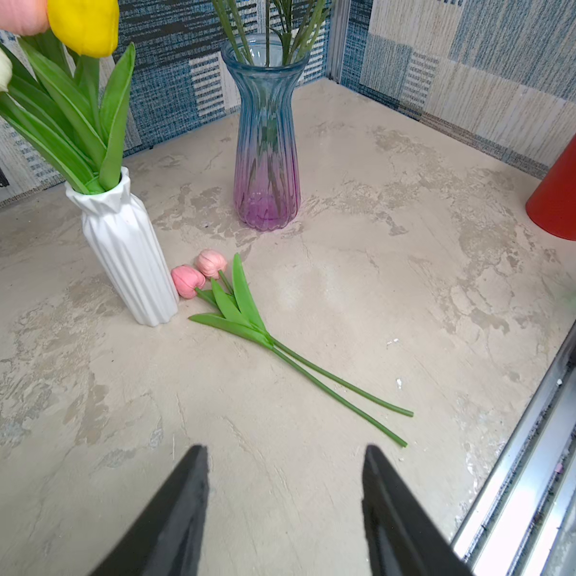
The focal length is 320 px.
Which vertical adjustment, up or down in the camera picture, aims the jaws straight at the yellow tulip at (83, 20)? up
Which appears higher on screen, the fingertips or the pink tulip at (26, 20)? the pink tulip at (26, 20)
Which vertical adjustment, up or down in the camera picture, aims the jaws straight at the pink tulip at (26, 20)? up
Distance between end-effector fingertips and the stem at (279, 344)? 292 mm
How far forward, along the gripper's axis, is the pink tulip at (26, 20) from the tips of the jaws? 146 mm
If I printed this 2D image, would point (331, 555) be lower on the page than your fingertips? yes
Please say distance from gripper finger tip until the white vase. 261 mm
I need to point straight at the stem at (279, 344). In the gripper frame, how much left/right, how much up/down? 11 mm left and 152 mm down
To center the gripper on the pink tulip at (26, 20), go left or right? left
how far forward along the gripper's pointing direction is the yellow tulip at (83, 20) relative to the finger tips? 141 mm
